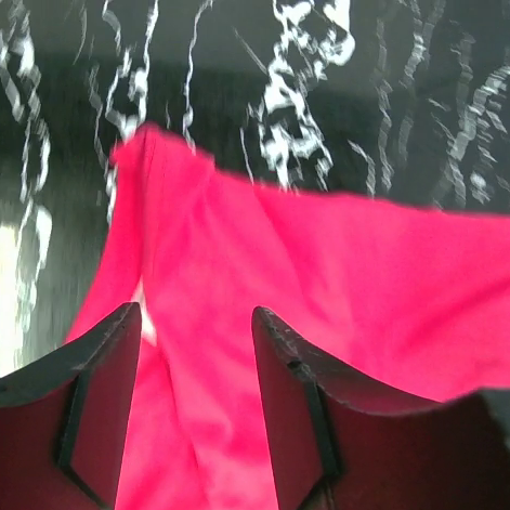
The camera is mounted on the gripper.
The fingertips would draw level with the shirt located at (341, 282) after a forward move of 10.4 centimeters.
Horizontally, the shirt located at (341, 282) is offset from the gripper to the right.
